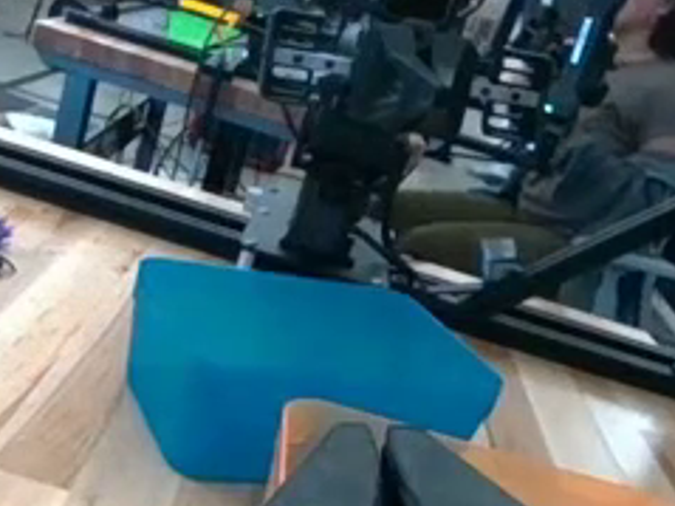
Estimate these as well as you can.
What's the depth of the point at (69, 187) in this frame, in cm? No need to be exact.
Somewhere near 76 cm.

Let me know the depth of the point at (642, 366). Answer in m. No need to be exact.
Its depth is about 0.79 m.

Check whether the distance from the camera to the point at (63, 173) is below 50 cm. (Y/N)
N

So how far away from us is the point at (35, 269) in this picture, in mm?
I'd estimate 621 mm.

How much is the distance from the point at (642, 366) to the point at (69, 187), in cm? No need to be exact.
Approximately 51 cm.

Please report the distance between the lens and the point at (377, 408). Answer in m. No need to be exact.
About 0.47 m.

